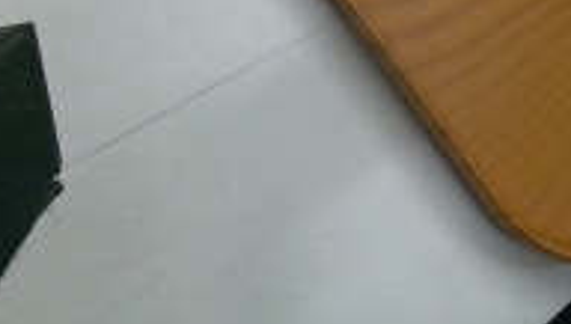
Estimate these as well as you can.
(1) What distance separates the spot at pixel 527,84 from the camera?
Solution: Depth: 7.7 in.
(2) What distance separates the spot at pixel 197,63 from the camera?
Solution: Depth: 7.2 in.
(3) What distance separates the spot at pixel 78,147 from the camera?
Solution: Depth: 6.6 in.
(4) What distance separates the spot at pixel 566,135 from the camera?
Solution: Depth: 7.6 in.
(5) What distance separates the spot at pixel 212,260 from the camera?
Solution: Depth: 6.5 in.
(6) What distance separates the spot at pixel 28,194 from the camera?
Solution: Depth: 3.4 in.
